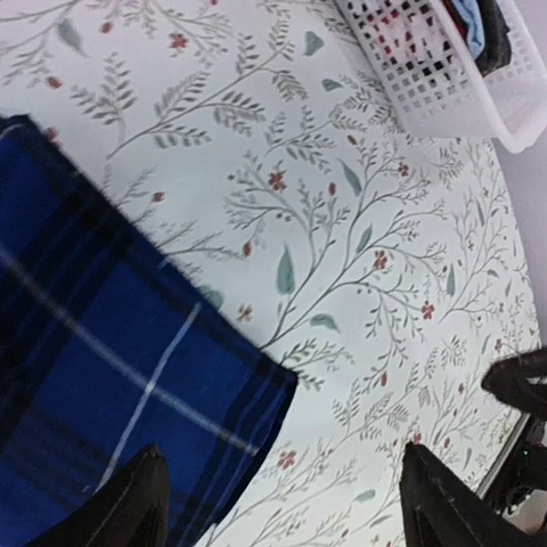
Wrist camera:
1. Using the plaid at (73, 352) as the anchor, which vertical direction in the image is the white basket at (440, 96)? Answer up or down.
Up.
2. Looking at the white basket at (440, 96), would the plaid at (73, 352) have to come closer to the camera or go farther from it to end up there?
Farther.
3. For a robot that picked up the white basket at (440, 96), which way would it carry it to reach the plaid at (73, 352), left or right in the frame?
Left.
